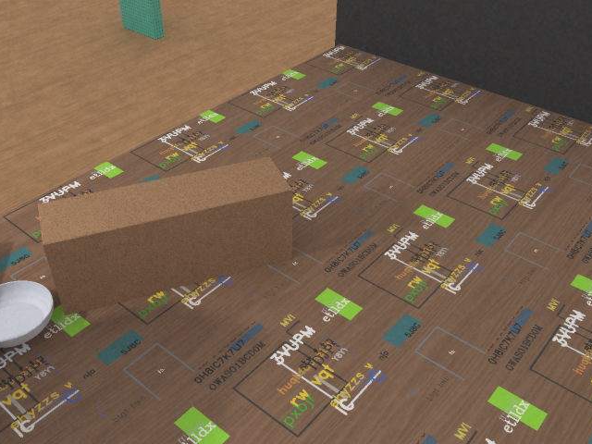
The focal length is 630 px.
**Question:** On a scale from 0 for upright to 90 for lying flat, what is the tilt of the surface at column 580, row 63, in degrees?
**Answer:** 0

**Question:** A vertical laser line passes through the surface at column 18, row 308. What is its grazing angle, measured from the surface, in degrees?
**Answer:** 89

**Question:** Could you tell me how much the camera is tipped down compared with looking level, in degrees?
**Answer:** 38

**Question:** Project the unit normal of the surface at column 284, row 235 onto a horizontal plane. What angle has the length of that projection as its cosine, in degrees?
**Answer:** 0

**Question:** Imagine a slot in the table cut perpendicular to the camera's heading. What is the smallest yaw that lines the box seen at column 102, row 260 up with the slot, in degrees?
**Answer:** 22

